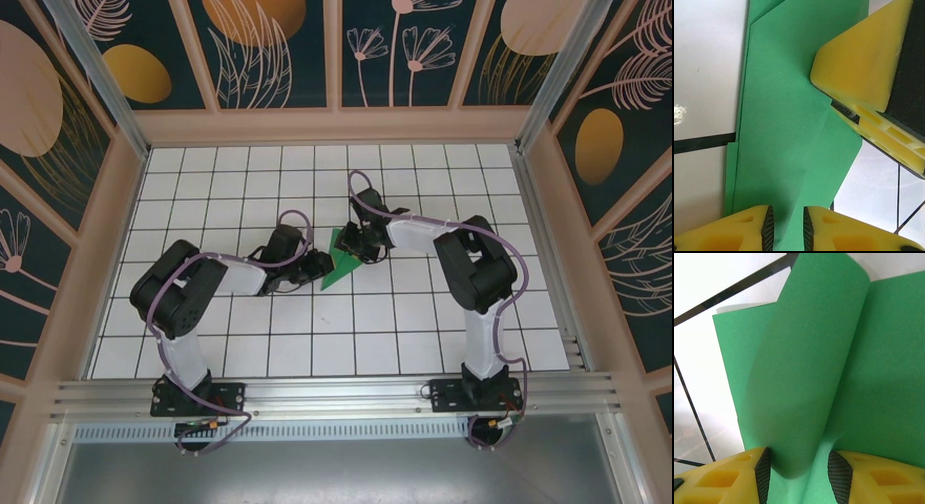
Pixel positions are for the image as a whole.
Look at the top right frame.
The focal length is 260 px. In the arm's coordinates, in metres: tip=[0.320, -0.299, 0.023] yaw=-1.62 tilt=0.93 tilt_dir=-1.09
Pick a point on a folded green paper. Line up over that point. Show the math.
Folded green paper: at (783, 115)
Where the gripper would land: (766, 209)
Offset right in the picture ~ 0.006 m
Offset up in the picture ~ 0.036 m
Picture right, in the arm's axes = (cos(yaw), sin(yaw)) = (cos(-1.62), sin(-1.62)) = (-0.049, -0.999)
Picture up, in the arm's axes = (-sin(yaw), cos(yaw)) = (0.999, -0.049)
Move = offset right * picture right + offset up * picture up = 0.006 * (-0.049, -0.999) + 0.036 * (0.999, -0.049) = (0.036, -0.008) m
Target = tip + move = (0.320, -0.299) + (0.036, -0.008) = (0.356, -0.307) m
Distance to move = sqrt(0.036**2 + (-0.008)**2) = 0.037 m
Already lined up (within 0.02 m)? 0.037 >= 0.02, so no
